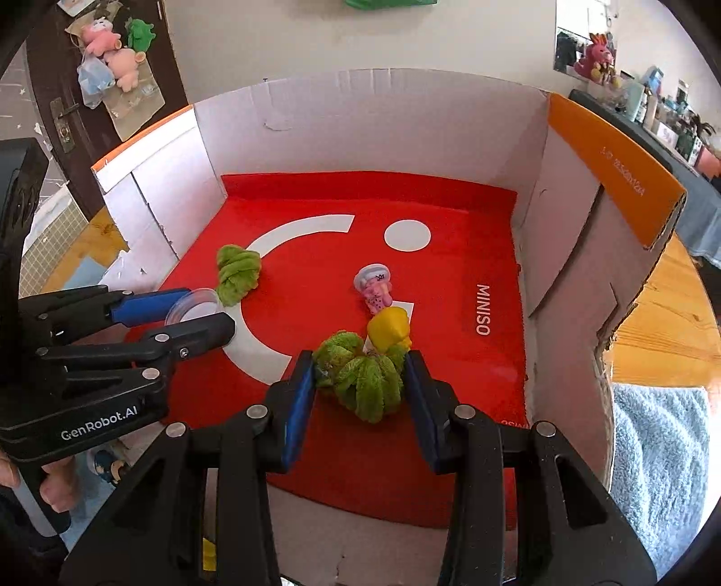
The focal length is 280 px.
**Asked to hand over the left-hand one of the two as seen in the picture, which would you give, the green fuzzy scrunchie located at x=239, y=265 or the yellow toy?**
the green fuzzy scrunchie

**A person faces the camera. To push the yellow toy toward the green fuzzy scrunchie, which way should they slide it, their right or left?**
right

